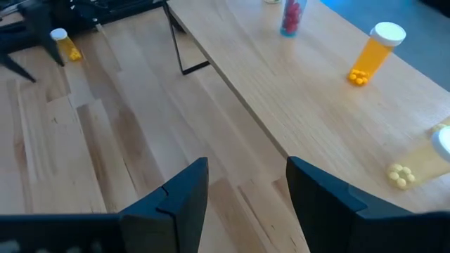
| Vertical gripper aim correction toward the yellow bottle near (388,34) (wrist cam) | Up |
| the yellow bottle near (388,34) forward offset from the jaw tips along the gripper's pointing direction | 12.1 cm |
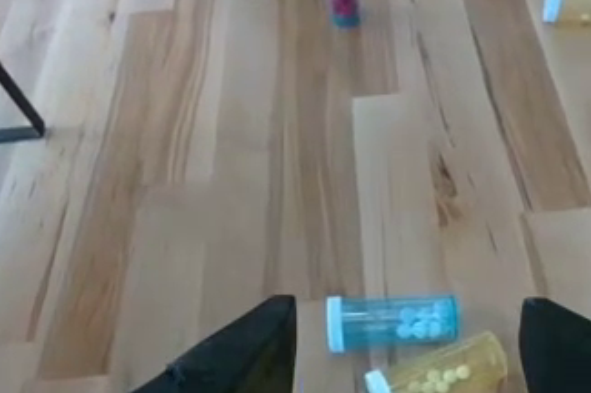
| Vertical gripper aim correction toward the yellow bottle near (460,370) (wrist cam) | Down |
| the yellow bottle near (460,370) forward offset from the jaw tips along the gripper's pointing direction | 13.8 cm |
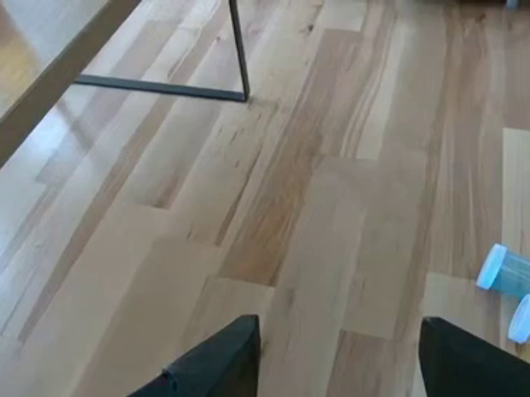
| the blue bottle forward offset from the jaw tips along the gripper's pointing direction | 14.1 cm |
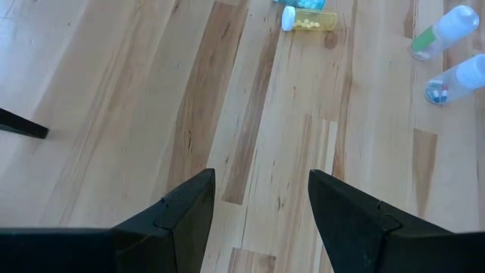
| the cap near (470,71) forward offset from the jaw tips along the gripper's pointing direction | 16.3 cm |
